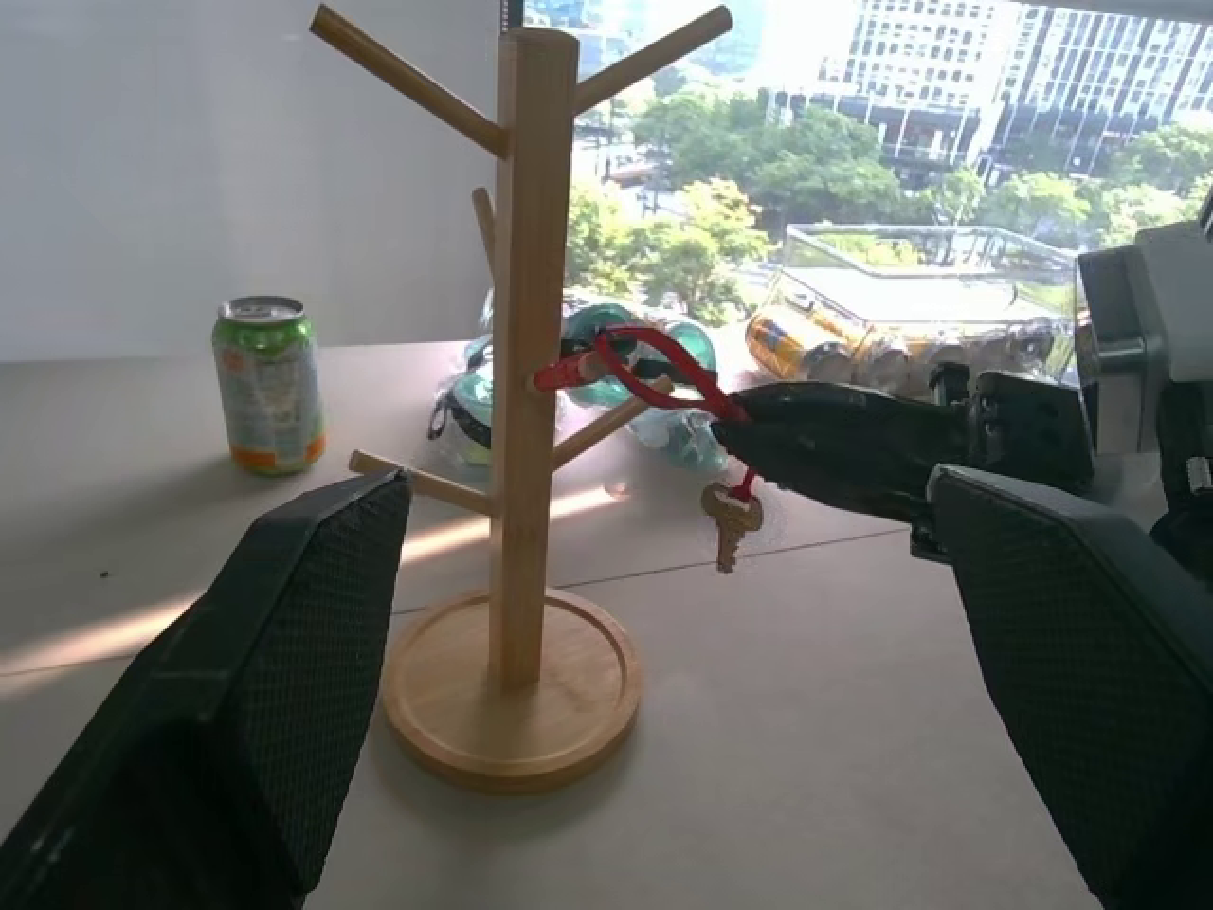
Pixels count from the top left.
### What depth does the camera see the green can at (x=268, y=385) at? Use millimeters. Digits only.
472

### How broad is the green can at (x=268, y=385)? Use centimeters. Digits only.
5.9

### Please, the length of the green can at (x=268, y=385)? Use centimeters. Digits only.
11.6

